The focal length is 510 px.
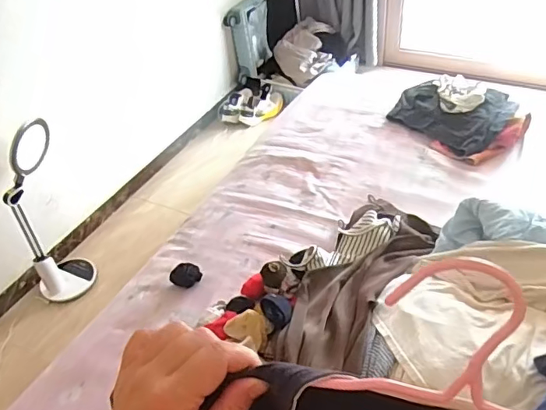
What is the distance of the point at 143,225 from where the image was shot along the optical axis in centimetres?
209.3

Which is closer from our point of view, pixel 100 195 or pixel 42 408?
pixel 42 408

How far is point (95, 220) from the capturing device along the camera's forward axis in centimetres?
204.5

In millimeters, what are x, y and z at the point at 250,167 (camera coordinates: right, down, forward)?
(-68, -114, 1532)

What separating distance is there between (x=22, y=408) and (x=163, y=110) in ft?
4.863

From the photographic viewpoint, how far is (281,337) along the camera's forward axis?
3.295 feet

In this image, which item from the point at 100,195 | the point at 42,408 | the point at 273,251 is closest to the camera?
the point at 42,408

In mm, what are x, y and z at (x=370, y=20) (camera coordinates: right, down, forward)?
(499, -943, 2596)

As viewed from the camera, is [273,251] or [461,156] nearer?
[273,251]

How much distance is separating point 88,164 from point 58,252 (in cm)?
35.6

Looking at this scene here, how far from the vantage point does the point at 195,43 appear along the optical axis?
2.297m

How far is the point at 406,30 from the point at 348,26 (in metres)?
0.299

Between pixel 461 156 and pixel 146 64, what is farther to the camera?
pixel 146 64

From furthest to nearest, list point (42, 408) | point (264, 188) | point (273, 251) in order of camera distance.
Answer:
point (264, 188), point (273, 251), point (42, 408)

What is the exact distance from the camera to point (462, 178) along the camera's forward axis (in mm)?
1407

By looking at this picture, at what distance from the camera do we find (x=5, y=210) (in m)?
1.676

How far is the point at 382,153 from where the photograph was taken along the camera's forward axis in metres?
1.517

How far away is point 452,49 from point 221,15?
1.212 m

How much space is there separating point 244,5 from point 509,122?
4.617 feet

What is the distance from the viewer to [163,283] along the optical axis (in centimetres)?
123.5

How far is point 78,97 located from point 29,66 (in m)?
0.250

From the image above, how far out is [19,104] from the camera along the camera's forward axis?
1.628 m

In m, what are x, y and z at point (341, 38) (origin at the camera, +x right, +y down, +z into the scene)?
(0.357, -0.866, 2.642)
